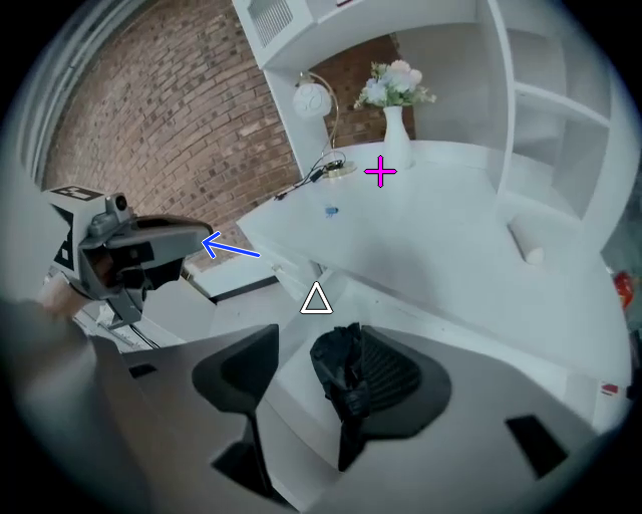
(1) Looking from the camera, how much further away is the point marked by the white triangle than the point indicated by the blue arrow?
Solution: Roughly 12.8 cm.
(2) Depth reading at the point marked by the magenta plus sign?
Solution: Its depth is about 46.8 cm.
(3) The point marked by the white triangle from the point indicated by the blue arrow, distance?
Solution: About 19.4 cm, straight-line.
